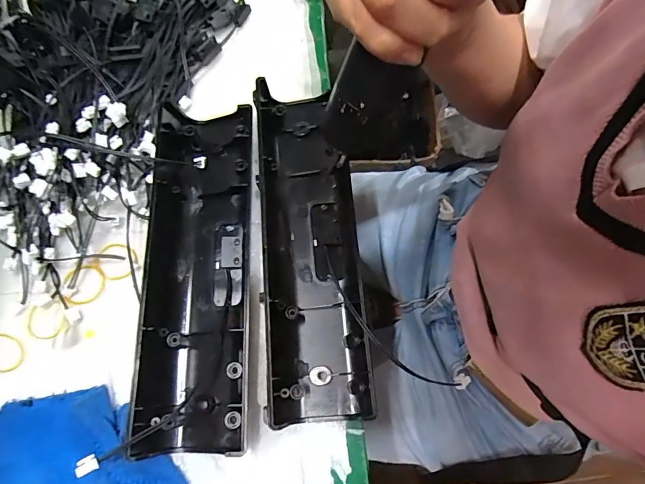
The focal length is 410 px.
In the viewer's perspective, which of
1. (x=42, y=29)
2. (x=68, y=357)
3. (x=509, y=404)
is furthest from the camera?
(x=509, y=404)

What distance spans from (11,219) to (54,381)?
4.97 inches

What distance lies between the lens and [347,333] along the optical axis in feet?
0.93

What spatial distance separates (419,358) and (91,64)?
43.0 centimetres

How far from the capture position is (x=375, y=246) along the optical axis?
0.55 meters

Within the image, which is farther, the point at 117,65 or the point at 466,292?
the point at 466,292

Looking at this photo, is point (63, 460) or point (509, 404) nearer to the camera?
point (63, 460)

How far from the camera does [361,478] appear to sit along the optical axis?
0.26 metres

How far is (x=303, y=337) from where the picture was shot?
0.29 meters

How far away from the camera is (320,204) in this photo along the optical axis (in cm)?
31.7

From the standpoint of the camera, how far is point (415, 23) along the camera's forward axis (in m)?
0.16

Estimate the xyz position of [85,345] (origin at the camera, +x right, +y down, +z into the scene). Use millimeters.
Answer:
(-168, 74, 282)

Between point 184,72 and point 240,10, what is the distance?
0.260 feet

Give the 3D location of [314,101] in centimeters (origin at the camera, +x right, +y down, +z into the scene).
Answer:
(-0.7, -11.6, 34.2)

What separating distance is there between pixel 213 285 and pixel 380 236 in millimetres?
295

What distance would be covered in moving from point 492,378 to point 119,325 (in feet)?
1.08

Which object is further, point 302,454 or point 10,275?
point 10,275

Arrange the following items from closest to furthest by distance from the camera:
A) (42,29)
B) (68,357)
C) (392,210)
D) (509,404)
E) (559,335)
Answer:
(559,335), (68,357), (42,29), (509,404), (392,210)

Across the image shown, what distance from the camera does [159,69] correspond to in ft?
1.10

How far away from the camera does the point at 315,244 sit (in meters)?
0.31

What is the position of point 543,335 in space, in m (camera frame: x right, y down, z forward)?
(0.137, 0.059, 0.259)

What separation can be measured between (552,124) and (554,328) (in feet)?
0.40

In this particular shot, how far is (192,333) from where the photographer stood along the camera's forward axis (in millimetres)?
278
